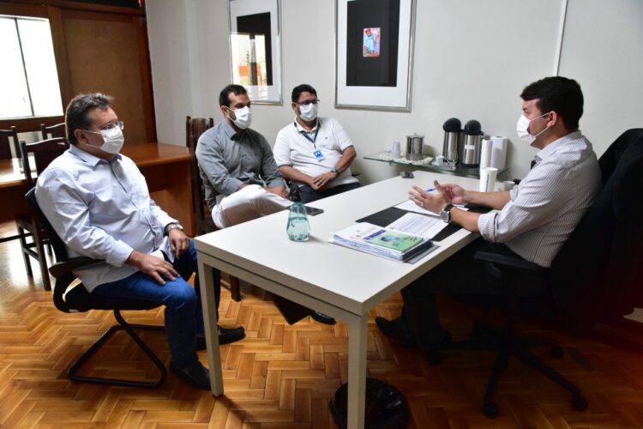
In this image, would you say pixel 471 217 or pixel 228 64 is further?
pixel 228 64

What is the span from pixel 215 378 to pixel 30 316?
1412 mm

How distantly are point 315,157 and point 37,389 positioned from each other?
2.13m

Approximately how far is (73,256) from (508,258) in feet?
5.67

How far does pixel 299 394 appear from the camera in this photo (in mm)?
1928

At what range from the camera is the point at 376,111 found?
3.32 meters

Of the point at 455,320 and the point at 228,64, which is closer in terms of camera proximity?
the point at 455,320

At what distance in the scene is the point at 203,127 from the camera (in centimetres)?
374

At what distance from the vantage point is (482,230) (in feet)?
5.54

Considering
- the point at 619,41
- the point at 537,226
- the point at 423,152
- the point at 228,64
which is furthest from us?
the point at 228,64

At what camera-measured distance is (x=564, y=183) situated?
60.8 inches

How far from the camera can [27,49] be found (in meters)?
4.49

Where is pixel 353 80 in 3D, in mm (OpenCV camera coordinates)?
(248, -1034, 3379)

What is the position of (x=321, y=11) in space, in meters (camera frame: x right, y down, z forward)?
(0.00, -1.58, 3.43)

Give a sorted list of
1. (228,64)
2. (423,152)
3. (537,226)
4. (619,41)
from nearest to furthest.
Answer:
(537,226)
(619,41)
(423,152)
(228,64)

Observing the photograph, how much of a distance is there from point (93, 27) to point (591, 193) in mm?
5074

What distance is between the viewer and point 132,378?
203cm

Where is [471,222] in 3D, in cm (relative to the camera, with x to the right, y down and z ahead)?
(59, 3, 171)

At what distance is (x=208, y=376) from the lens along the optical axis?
196cm

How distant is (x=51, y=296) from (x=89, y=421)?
1.33 m

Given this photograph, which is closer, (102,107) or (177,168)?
(102,107)

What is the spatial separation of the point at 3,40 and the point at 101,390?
13.4 ft

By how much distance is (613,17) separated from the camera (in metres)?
2.26
